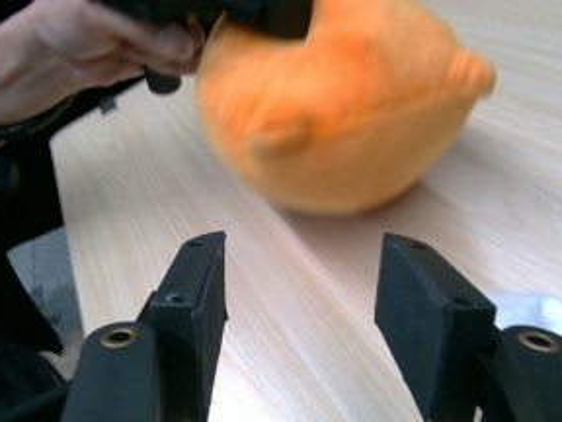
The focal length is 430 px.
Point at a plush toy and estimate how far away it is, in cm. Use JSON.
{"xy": [334, 110], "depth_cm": 17.4}
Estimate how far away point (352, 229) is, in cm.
24.8
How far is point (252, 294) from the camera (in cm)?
24.1
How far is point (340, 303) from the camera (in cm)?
21.6
